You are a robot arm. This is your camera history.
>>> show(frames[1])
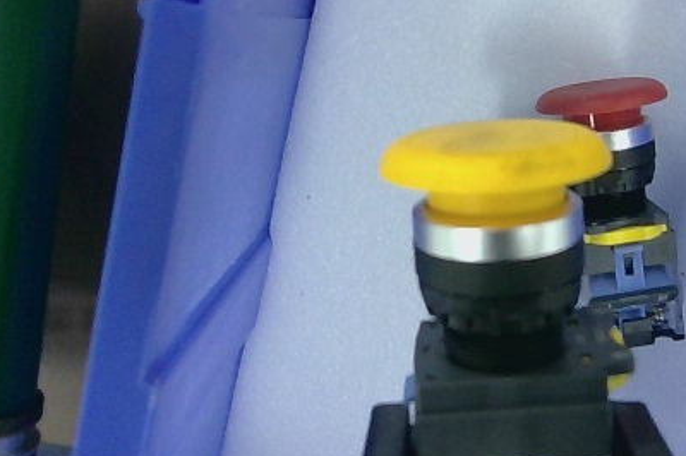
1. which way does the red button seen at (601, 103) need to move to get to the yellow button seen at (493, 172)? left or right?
left
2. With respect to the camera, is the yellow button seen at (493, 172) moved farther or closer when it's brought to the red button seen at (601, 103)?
farther
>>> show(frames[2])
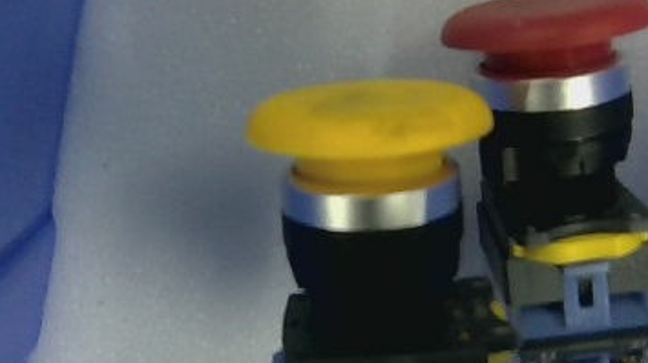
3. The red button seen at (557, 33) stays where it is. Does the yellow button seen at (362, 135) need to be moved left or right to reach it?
right
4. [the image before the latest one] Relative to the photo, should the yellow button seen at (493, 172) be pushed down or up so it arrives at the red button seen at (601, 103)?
up
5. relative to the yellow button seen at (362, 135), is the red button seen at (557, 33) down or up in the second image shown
up
